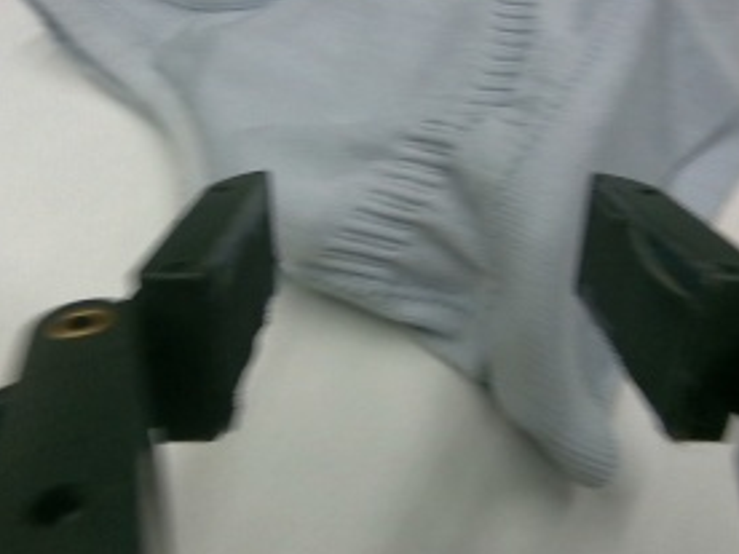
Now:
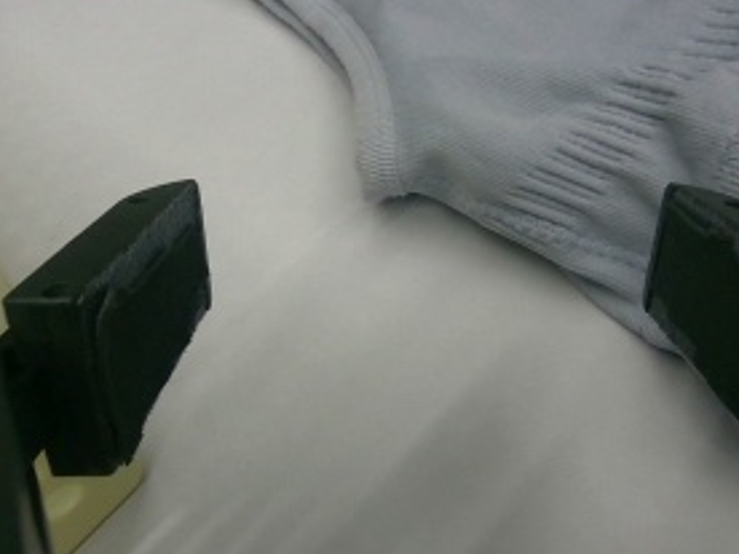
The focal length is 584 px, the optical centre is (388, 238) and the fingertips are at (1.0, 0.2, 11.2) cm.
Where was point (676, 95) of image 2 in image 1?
[453, 146]
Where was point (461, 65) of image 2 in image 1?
[272, 134]
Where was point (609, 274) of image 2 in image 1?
[425, 317]
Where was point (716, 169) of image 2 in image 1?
[495, 212]
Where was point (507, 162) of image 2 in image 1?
[314, 227]
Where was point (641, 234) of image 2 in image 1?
[446, 276]
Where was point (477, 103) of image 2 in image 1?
[287, 170]
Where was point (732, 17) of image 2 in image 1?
[504, 64]
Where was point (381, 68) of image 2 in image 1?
[201, 144]
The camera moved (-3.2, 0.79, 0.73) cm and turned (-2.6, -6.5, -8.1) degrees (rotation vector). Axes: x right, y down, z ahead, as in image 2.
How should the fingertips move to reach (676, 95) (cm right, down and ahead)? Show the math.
Same point in image 1: (453, 146)
Lens distortion: small
With the camera's turn undone = (453, 146) rotated by (2.6, 6.5, 8.1) degrees = (537, 132)
Shift in x = 537 - 676 = -139 px
Pixels from centre = 537 - 388 = 149 px
Depth = (focal length * move right - pixels from centre * move ahead) / shift = (584 * (-3.2) - 149 * 0.73) / (-139) = (-1868.8 - 108.77) / (-139) = -1977.57 / (-139) = 14.2 cm
Right of the camera = (x - centre x) * depth / focal length = (676 - 388) * 14.2 / 584 = 7.0 cm
Down from the camera = (y - centre y) * depth / focal length = (95 - 238) * 14.2 / 584 = -3.5 cm
From the fingertips = (right, down, depth) - fingertips = (7.0, -3.5, 14.2) - (1.0, 0.2, 11.2) = (6.0, -3.7, 3.0) cm
Between the fingers? no
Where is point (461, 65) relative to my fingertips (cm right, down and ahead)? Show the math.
Same point in image 1: (272, 134)
Lens distortion: small
With the camera's turn undone = (272, 134) rotated by (2.6, 6.5, 8.1) degrees = (356, 98)
Shift in x = 356 - 461 = -105 px
Pixels from centre = 356 - 388 = -32 px
Depth = (focal length * move right - pixels from centre * move ahead) / shift = (584 * (-3.2) - (-32) * 0.73) / (-105) = (-1868.8 - (-23.36)) / (-105) = -1845.44 / (-105) = 17.6 cm
Right of the camera = (x - centre x) * depth / focal length = (461 - 388) * 17.6 / 584 = 2.2 cm
Down from the camera = (y - centre y) * depth / focal length = (65 - 238) * 17.6 / 584 = -5.2 cm
From the fingertips = (right, down, depth) - fingertips = (2.2, -5.2, 17.6) - (1.0, 0.2, 11.2) = (1.2, -5.4, 6.4) cm
Between the fingers? no
